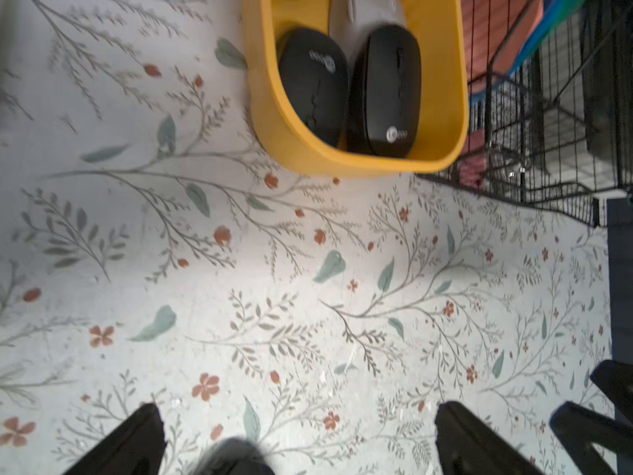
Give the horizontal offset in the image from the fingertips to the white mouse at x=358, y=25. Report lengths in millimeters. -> 45 right
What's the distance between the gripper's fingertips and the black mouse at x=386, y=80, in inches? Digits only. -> 8.2
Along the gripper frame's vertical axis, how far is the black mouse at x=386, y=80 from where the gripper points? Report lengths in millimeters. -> 100 up
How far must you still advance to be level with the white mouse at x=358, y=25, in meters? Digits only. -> 0.192
